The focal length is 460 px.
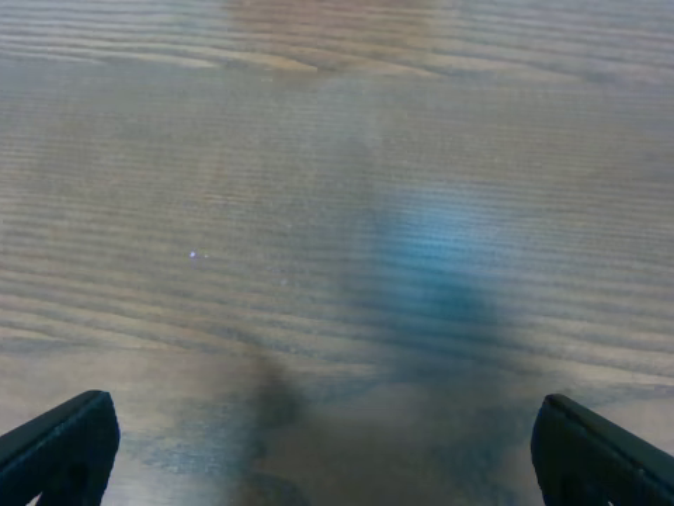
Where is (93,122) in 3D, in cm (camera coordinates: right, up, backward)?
(-14.1, 7.5, -25.7)

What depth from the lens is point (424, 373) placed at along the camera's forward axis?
187 millimetres

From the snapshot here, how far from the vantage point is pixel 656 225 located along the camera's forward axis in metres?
0.22

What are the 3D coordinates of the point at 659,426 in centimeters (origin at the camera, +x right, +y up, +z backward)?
(12.3, -6.6, -17.7)

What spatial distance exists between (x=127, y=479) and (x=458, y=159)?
0.21 meters

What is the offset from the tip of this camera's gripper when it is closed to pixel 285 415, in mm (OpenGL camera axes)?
(-16, -30, -83)

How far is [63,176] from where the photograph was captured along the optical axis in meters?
0.24

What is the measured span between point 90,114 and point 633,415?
12.12 inches

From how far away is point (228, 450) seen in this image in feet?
0.56

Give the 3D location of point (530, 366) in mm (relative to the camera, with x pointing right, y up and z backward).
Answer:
(79, -46, -189)

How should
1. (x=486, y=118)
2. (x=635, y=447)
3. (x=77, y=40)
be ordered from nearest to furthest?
1. (x=635, y=447)
2. (x=486, y=118)
3. (x=77, y=40)

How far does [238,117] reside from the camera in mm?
259

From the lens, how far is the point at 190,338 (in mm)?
194

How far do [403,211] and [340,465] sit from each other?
0.391 ft

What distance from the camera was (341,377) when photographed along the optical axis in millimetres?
186

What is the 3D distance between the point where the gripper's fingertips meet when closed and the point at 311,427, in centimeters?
8.8

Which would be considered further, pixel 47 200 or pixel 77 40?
pixel 77 40

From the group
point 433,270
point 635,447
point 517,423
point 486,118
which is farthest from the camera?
point 486,118

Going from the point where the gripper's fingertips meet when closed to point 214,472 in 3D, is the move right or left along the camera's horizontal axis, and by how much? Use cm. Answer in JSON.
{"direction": "left", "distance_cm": 4.2}

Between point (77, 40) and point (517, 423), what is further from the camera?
point (77, 40)

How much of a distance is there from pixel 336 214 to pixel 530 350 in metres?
0.11

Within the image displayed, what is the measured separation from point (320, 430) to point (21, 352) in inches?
5.22

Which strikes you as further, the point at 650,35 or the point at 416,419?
the point at 650,35

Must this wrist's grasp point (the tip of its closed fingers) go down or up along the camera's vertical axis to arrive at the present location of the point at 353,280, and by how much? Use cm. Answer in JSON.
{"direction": "up", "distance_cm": 2.1}

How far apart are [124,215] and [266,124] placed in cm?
9.1

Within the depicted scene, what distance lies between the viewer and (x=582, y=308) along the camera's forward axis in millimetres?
202

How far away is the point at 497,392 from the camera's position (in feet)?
0.60
